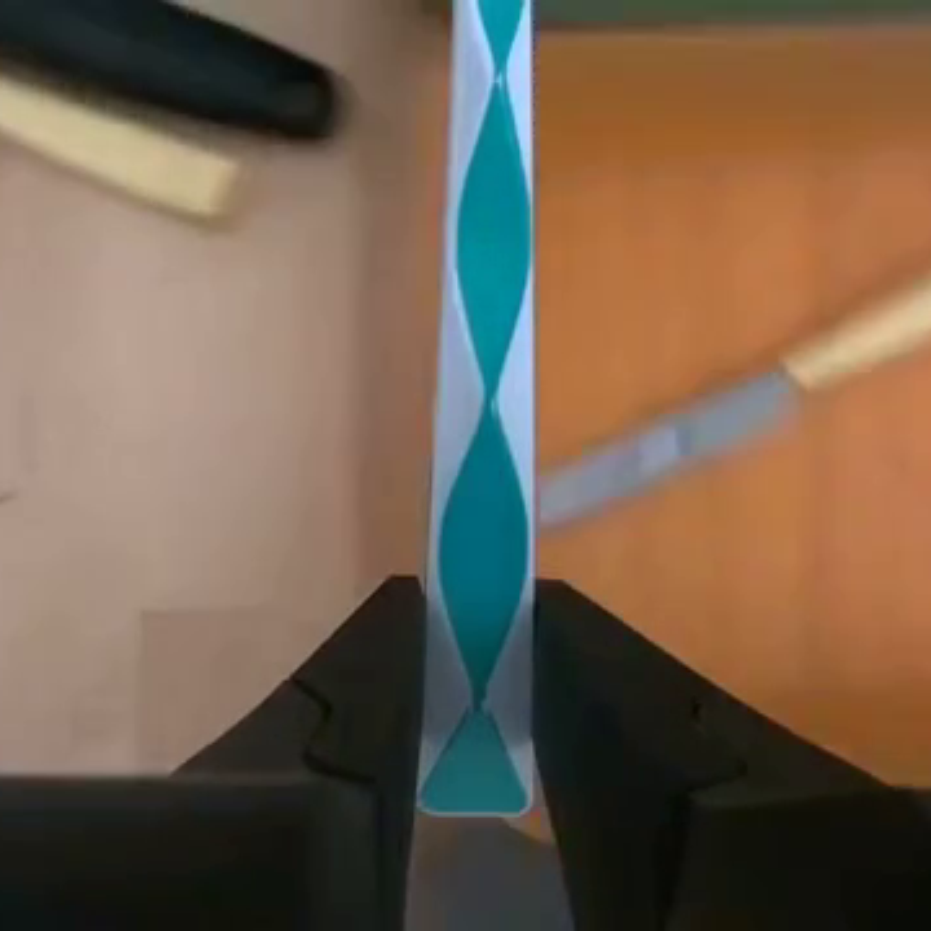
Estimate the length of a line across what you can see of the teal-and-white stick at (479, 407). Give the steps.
Actual span ~ 1.1 cm
Opposite edges: (438, 406), (533, 410)
Span in pixels = sqrt((533 - 438)**2 + (410 - 406)**2) = 95 px
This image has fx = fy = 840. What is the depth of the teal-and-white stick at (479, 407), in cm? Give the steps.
Depth = focal length * actual span / span in pixels = 840 * 1.1 / 95 = 9.7 cm
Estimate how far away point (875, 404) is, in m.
0.27
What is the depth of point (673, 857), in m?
0.06
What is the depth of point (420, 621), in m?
0.09
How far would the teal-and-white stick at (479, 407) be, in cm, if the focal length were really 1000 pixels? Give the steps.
Depth = focal length * actual span / span in pixels = 1000 * 1.1 / 95 = 11.6 cm
